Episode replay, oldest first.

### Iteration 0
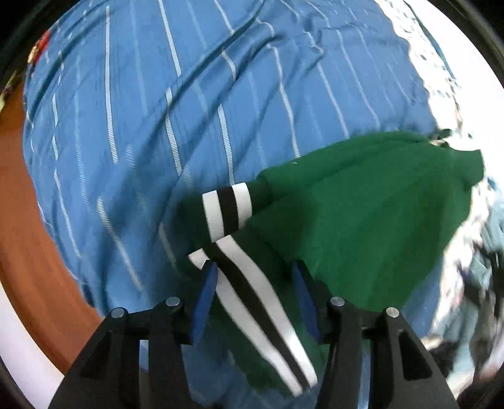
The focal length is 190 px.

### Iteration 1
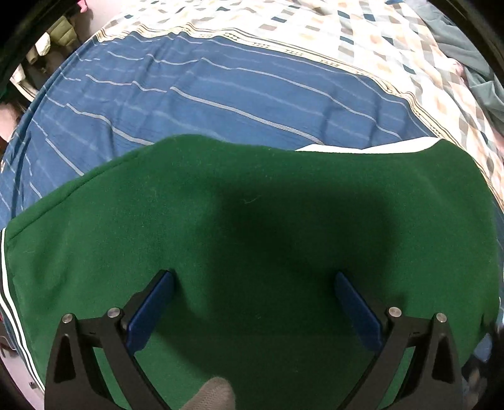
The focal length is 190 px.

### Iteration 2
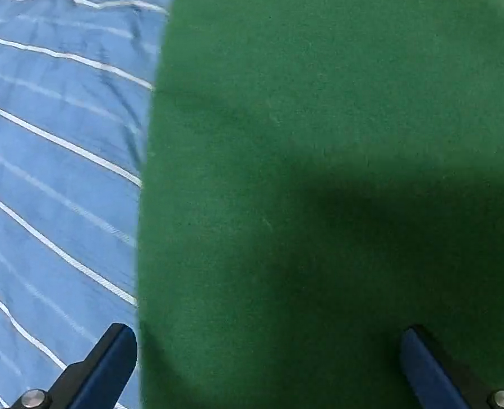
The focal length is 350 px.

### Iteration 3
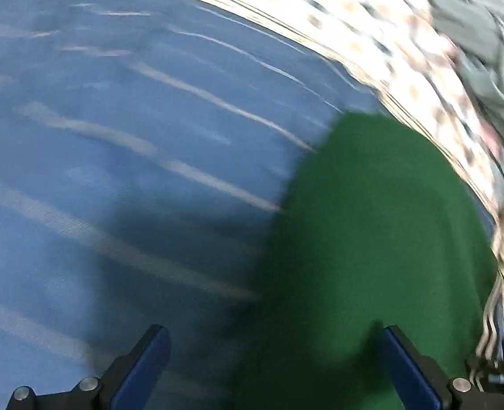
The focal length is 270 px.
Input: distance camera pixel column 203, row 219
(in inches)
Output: 6.9 inches
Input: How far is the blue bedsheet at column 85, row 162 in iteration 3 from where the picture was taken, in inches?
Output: 5.9 inches
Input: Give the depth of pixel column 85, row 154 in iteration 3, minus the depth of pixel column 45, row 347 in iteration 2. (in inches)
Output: -1.4 inches
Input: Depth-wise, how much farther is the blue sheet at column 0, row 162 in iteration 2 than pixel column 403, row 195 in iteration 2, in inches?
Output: 3.9 inches
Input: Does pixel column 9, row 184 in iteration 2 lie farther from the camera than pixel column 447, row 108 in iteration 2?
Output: yes
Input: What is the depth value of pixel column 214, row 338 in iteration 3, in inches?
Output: 6.1 inches
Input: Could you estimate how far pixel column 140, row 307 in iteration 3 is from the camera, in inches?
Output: 5.6 inches
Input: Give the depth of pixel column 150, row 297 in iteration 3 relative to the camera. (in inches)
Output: 5.8 inches
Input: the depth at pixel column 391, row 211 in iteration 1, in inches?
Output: 4.1 inches
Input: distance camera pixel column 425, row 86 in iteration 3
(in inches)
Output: 16.2 inches
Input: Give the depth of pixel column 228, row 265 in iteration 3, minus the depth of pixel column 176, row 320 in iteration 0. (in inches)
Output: 4.3 inches
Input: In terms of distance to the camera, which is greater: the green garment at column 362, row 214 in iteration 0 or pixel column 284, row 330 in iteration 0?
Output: the green garment at column 362, row 214 in iteration 0
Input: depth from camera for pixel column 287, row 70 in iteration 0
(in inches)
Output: 5.9 inches
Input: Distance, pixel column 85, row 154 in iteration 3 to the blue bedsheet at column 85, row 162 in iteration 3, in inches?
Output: 0.2 inches
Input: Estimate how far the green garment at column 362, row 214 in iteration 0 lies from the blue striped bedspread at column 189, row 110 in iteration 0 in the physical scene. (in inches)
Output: 6.4 inches
